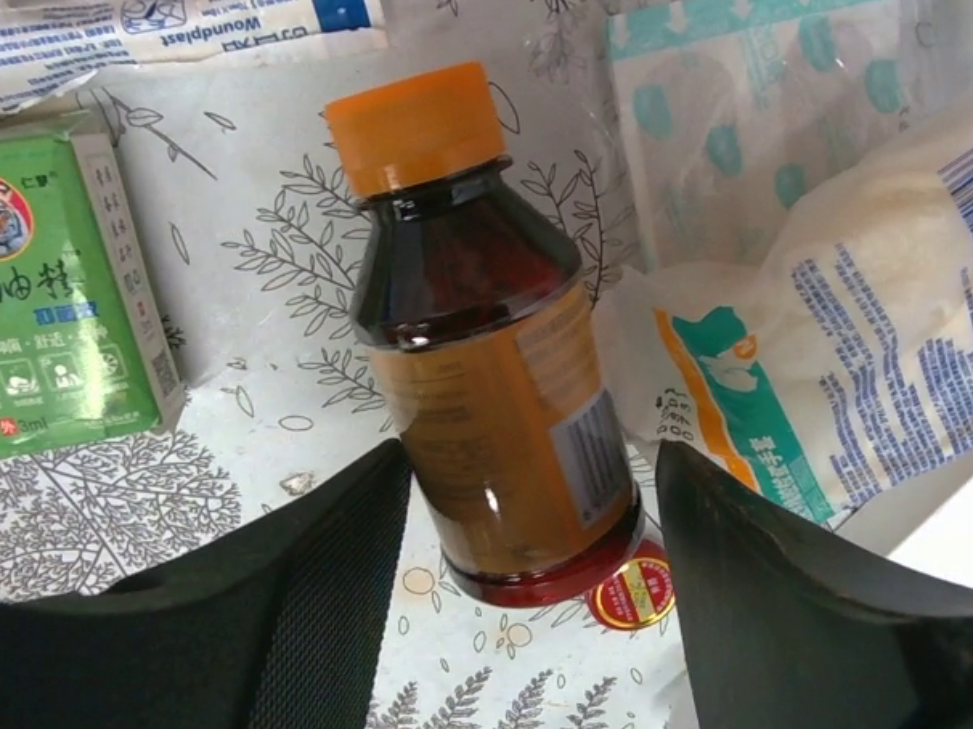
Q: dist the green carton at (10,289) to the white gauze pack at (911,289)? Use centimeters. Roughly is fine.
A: 16
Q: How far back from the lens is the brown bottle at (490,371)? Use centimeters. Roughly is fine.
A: 11
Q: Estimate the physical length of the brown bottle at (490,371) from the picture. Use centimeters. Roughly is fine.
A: 9
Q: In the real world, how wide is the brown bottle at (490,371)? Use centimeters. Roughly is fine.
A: 4
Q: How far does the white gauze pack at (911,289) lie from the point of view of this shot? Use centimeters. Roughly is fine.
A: 13
